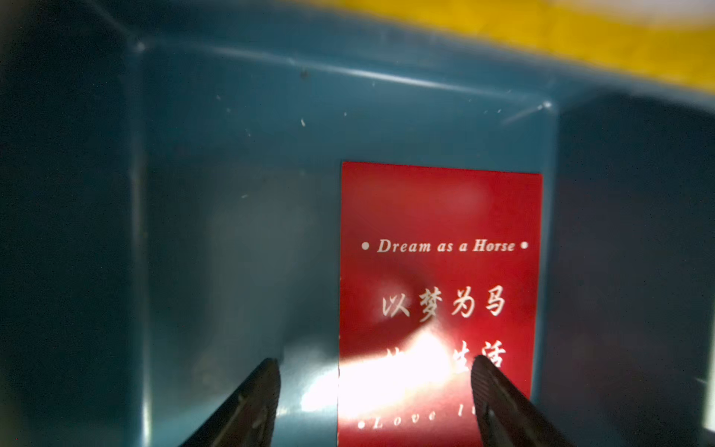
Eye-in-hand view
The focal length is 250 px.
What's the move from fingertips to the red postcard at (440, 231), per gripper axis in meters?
Approximately 0.032 m to the right, 0.035 m up and 0.035 m forward.
